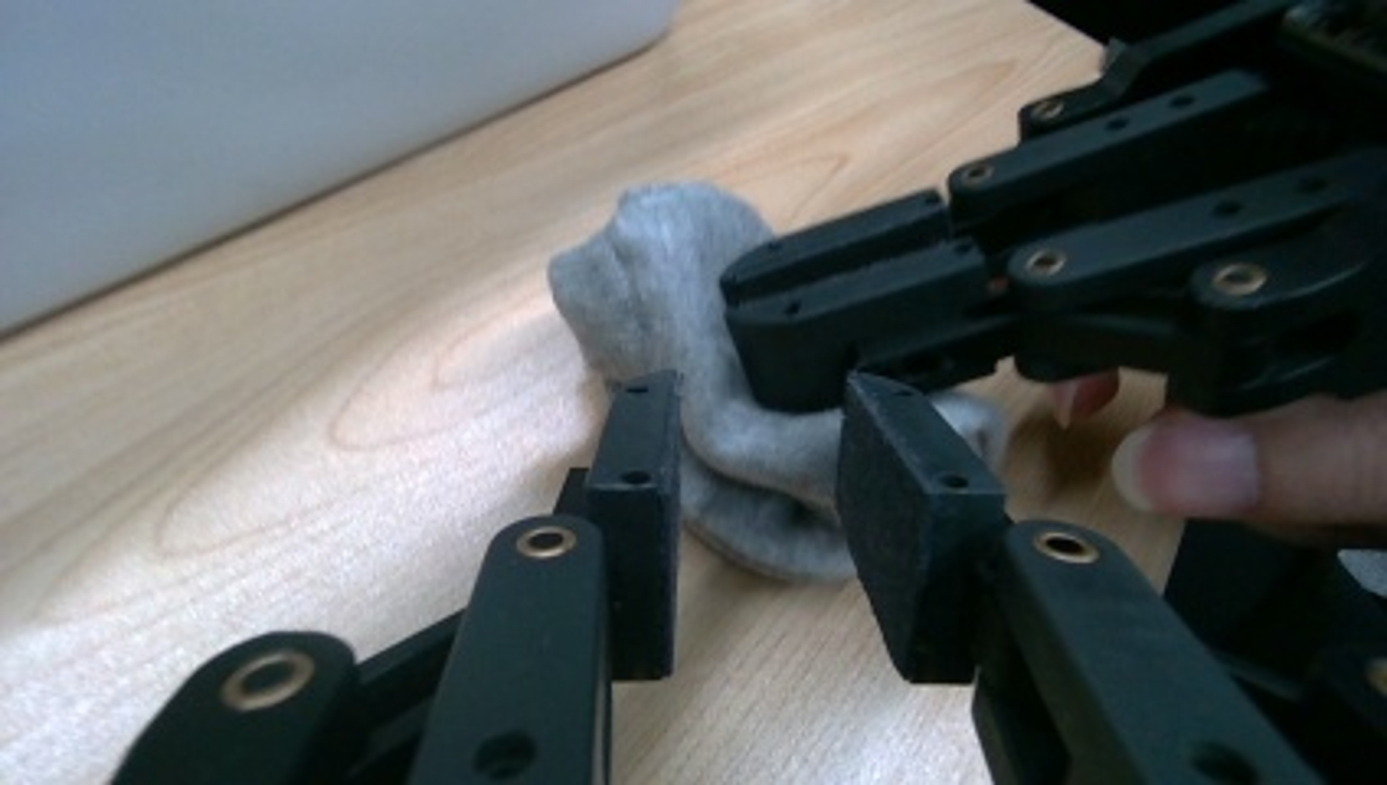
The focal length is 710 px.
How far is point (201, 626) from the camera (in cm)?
10.3
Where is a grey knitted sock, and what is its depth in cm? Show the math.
Position in the image: (632, 282)
Edges: (626, 198), (831, 578)
Size in the image = √((831 − 626)² + (578 − 198)²) = 432 px
Physical size ≈ 7.5 cm
Depth = focal length × physical size / size in the image = 710 × 7.5 / 432 = 12.3 cm
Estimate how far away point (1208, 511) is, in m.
0.11
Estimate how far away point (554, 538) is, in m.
0.07
